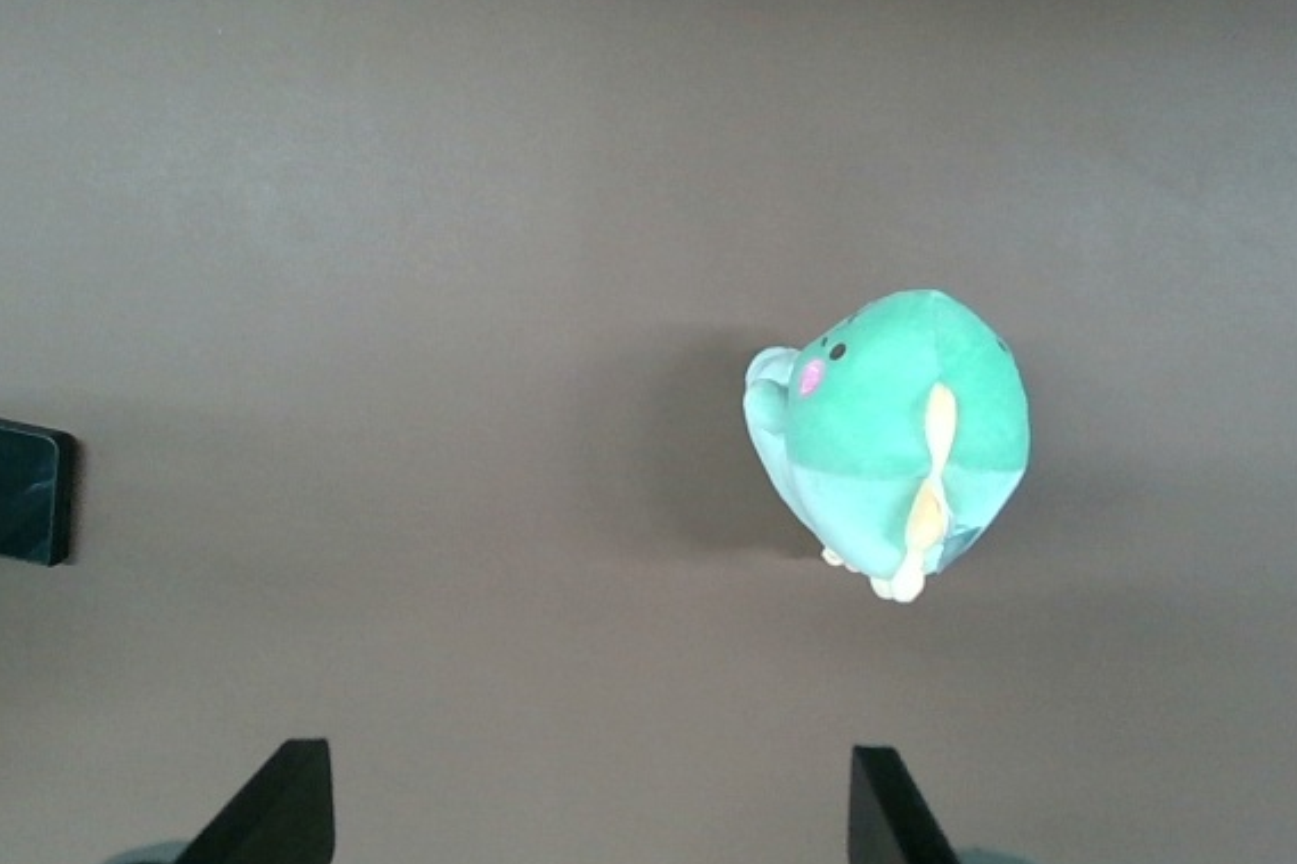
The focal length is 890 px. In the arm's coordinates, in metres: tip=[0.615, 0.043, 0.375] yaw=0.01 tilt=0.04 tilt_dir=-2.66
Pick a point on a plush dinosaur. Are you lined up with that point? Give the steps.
Plush dinosaur: at (899, 432)
Spot straight below the gripper: (658, 460)
Gap right in the image: about 0.101 m
Gap up in the image: about 0.039 m
Image right, in the arm's axes = (cos(yaw), sin(yaw)) = (cos(0.01), sin(0.01)) = (1.000, 0.010)
Image up, in the arm's axes = (-sin(yaw), cos(yaw)) = (-0.010, 1.000)
Move = gap right * image right + gap up * image up = 0.101 * (1.000, 0.010) + 0.039 * (-0.010, 1.000) = (0.101, 0.040) m
New position = tip + move = (0.615, 0.043) + (0.101, 0.040) = (0.716, 0.083) m
Length of the move = sqrt(0.101^2 + 0.040^2) = 0.109 m
Lined up (within 0.02 m)? 0.109 >= 0.02, so no
